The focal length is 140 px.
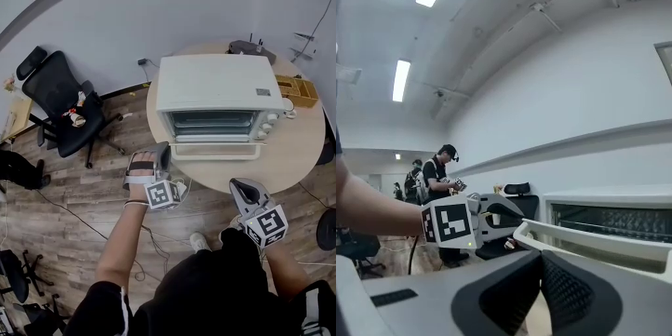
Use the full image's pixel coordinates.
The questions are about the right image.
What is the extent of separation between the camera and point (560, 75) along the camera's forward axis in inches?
53.39

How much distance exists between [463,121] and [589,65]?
278.2 centimetres

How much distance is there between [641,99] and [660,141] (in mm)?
387

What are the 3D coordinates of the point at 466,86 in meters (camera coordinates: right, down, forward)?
(-0.804, -1.642, 2.731)

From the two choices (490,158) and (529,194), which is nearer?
(529,194)

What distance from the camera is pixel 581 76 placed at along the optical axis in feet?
3.816

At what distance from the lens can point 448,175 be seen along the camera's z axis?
4.016 meters

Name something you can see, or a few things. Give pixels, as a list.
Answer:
- door [603,246]

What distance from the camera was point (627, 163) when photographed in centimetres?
92.6

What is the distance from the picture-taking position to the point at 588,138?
121.5cm

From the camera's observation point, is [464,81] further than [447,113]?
No

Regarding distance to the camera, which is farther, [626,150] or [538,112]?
[538,112]

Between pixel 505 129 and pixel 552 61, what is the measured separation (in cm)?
109.5

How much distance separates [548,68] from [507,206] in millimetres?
1831

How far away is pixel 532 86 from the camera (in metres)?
1.678

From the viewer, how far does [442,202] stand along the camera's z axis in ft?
0.680

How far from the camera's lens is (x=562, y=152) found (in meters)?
1.445

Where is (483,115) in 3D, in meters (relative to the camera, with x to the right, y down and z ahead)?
(-0.396, -0.954, 2.591)
